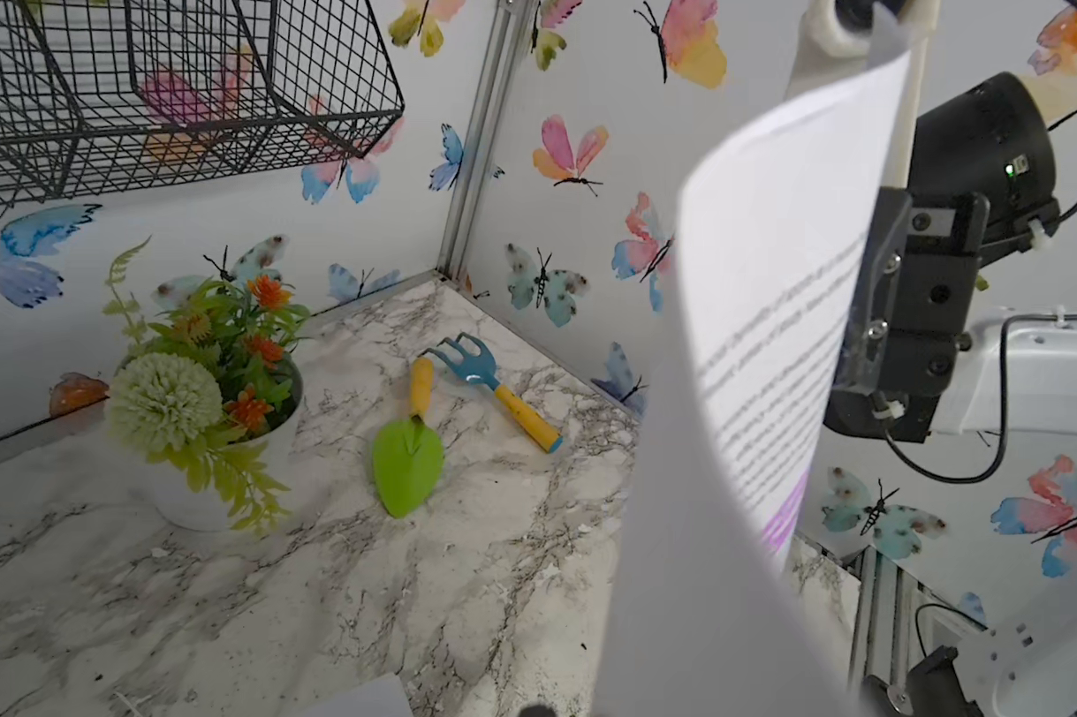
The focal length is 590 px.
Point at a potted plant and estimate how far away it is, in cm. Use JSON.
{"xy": [206, 390], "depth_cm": 39.7}
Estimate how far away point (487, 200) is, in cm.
92.3
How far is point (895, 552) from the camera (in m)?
0.795
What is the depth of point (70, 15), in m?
0.402
